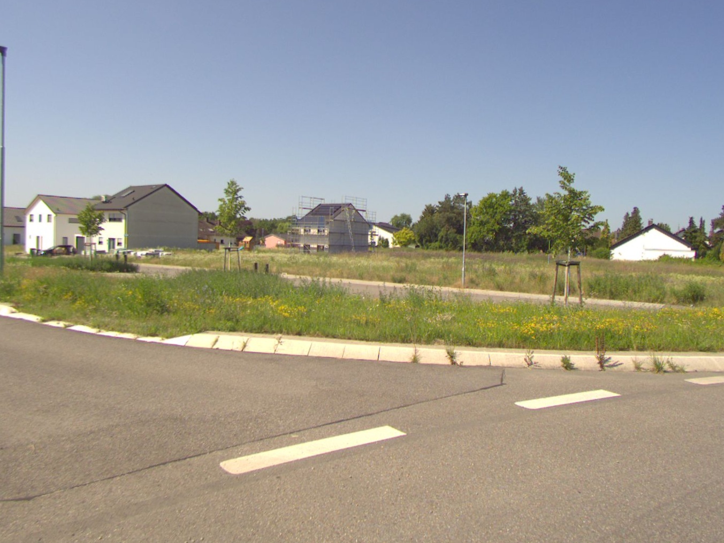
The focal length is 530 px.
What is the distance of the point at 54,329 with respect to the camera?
918 cm

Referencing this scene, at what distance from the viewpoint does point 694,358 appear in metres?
7.63

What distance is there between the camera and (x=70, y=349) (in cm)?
742

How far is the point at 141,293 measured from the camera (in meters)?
10.5

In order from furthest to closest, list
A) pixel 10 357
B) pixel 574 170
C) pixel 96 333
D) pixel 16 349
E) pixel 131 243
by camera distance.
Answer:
pixel 131 243 → pixel 574 170 → pixel 96 333 → pixel 16 349 → pixel 10 357

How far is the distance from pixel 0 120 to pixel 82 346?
10295mm

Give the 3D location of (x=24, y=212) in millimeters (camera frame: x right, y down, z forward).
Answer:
(-49353, -8282, 75717)

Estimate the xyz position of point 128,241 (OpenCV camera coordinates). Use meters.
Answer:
(-27.61, -3.38, 61.66)

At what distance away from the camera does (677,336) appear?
8.41 metres

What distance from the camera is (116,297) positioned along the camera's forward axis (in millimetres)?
10754

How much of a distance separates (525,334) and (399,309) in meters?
2.28

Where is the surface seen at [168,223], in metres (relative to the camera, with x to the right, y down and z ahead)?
(-24.34, -5.84, 65.77)

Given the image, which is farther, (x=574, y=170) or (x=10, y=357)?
(x=574, y=170)

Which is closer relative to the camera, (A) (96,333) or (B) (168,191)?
(A) (96,333)

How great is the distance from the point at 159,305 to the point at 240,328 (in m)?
2.84

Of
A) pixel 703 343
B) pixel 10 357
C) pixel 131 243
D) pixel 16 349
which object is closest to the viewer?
pixel 10 357

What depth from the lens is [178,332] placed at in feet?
28.2

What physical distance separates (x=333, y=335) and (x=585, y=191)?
35.4ft

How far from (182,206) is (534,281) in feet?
168

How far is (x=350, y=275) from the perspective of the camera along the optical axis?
34466 mm

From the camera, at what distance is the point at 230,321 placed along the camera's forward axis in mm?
8650

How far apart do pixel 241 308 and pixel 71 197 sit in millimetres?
78243
